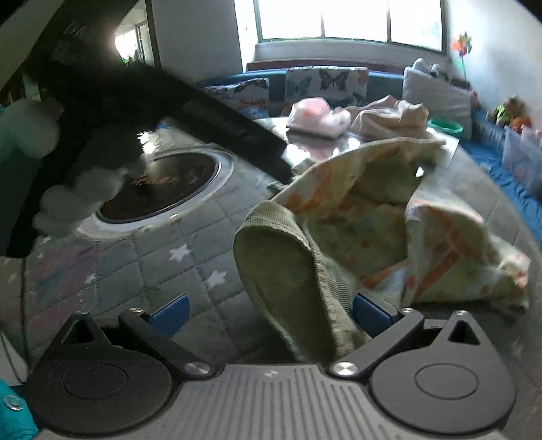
Could you estimate how much farther the surface at (x=240, y=293) is from the camera than the surface at (x=292, y=261)?
Options: 2.2 inches | 0.4 inches | 1.2 inches | 0.7 inches
Answer:
2.2 inches
Could you estimate how much farther the surface at (x=222, y=58) is from the camera than the surface at (x=186, y=105)?
Options: 64.0 inches | 118.2 inches
Answer:
64.0 inches
Could you estimate how much farther the surface at (x=324, y=36) is from the camera than the surface at (x=405, y=203)?
Options: 69.0 inches | 138.2 inches
Answer:
69.0 inches
Depth estimate for the surface at (x=267, y=34), please.
Options: 45.8 inches | 81.8 inches
Answer:
81.8 inches
I'm wondering how far the surface at (x=292, y=261) is from the surface at (x=186, y=105).
Options: 2.0 inches | 4.0 inches
Answer:
4.0 inches
How far off is the surface at (x=324, y=36) from the surface at (x=405, y=203)?
Options: 161.0 inches | 47.4 inches | 71.3 inches | 107.1 inches
Answer:
107.1 inches
